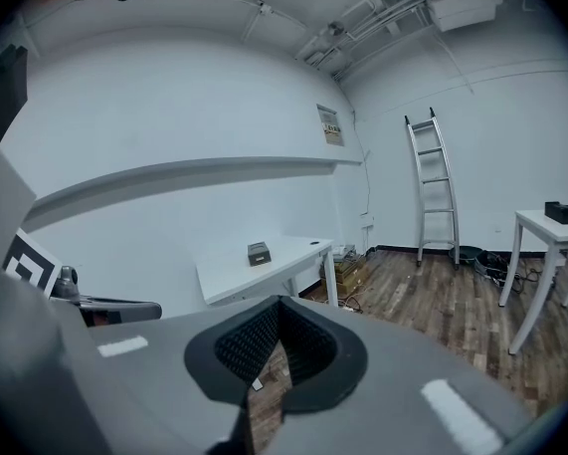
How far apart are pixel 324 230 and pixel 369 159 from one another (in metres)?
1.401

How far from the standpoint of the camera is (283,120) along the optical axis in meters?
1.243

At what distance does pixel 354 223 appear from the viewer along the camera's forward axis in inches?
80.21

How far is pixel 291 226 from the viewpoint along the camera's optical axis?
1499mm

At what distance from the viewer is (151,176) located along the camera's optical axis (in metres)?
0.810

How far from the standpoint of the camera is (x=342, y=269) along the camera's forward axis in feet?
5.066

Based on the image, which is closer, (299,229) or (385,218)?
(299,229)

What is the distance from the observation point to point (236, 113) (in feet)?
3.254

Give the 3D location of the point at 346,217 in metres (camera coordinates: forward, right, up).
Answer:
(1.930, 0.843, 0.132)

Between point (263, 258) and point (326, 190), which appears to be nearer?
point (263, 258)

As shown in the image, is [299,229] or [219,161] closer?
[219,161]

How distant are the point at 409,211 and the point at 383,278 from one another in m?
1.060

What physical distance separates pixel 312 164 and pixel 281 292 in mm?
1437

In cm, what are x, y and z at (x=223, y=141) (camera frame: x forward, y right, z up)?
(95.0, -43.9, 61.6)

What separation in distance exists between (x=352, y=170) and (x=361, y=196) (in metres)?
0.422

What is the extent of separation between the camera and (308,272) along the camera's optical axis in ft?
5.355

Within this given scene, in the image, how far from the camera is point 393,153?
1739mm

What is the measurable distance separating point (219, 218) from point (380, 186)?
2.256 metres

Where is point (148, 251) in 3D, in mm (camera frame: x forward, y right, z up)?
(823, -928, -170)

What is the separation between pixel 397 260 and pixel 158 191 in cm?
276.0

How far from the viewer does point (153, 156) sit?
69.8 cm

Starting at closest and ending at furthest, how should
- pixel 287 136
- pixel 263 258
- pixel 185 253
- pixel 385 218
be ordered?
pixel 263 258
pixel 185 253
pixel 287 136
pixel 385 218

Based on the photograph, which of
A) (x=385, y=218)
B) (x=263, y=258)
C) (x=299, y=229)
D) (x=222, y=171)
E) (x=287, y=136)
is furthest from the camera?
(x=385, y=218)
